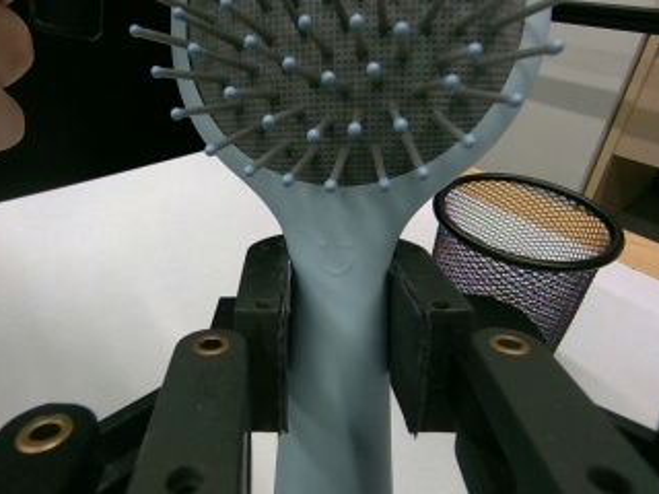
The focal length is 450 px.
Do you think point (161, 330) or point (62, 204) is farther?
point (62, 204)

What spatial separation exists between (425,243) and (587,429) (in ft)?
1.09

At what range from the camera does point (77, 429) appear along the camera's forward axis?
0.178 ft

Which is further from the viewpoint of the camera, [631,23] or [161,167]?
[631,23]

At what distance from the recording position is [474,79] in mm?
82

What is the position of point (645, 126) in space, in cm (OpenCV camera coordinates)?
(83.0, -31.8, 124.5)

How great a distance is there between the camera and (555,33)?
1.28 meters

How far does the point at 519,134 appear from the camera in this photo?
4.792 feet

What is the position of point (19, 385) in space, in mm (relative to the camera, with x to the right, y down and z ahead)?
(-179, 81, 244)

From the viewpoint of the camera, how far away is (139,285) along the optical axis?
0.32 metres

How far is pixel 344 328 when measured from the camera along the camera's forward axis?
8.9cm

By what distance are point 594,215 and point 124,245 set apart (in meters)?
0.33

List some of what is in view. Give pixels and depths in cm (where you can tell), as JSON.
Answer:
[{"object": "black mesh cup", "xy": [526, 241]}, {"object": "hairbrush", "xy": [342, 270], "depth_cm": 8.9}]

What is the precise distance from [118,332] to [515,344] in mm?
272

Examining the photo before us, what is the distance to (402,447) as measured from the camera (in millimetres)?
231

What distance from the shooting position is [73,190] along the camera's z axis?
0.44 meters

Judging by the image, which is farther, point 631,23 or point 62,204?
point 631,23

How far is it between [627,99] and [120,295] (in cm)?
139.2
